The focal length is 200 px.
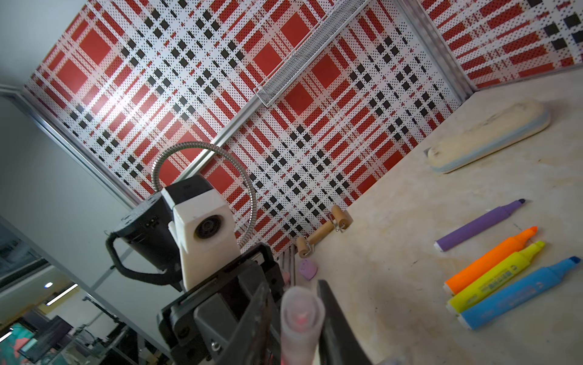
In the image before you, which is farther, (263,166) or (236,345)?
(263,166)

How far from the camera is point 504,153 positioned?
1.172 ft

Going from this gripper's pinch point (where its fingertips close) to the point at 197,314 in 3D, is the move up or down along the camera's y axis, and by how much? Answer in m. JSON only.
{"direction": "down", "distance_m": 0.040}

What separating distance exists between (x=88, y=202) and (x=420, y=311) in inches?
39.38

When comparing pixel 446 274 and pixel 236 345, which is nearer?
pixel 236 345

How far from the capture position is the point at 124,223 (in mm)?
203

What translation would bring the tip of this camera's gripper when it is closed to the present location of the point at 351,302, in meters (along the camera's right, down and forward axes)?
(0.104, 0.154, 0.271)

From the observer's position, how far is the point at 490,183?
0.336 metres

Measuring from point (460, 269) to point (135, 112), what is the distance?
871mm

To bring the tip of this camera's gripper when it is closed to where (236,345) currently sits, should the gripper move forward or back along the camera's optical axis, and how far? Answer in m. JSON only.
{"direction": "back", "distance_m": 0.033}

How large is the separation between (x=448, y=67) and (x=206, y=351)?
33.12 inches

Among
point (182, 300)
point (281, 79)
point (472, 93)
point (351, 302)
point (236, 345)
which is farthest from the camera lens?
point (472, 93)

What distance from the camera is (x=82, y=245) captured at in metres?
0.752

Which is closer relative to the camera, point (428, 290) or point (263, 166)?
point (428, 290)

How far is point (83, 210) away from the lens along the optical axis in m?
0.722

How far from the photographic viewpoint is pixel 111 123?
650mm

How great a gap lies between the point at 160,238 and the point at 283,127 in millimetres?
521

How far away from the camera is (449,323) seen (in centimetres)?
24.1

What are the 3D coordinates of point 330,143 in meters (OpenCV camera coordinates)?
(0.124, -0.113, 0.681)

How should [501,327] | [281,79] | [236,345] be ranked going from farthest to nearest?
1. [281,79]
2. [501,327]
3. [236,345]

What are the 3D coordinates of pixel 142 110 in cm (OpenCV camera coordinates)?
(-47.7, -20.2, 64.5)

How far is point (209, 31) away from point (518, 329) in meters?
0.830

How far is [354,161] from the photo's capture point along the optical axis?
69.4 cm

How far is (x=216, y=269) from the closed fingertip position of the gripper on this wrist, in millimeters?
112

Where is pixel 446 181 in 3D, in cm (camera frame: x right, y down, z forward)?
(30.8, 0.4, 41.1)

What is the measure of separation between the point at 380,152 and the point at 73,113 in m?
0.993

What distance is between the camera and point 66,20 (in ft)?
1.938
